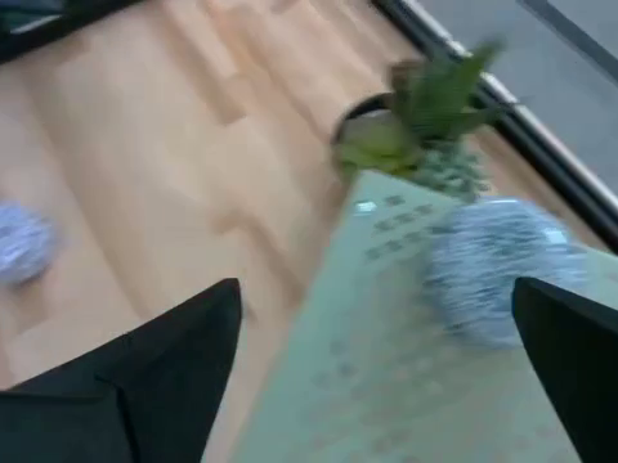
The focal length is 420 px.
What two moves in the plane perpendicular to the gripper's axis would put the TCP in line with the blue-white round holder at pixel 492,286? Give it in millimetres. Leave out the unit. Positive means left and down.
(-55, 37)
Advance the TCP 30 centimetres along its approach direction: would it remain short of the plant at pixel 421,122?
No
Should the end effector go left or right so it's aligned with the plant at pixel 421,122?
right
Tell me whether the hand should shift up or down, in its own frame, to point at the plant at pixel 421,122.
up
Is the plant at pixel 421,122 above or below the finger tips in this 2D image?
Above
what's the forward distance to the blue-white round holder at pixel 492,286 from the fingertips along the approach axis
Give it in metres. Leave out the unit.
0.076
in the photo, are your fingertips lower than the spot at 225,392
No
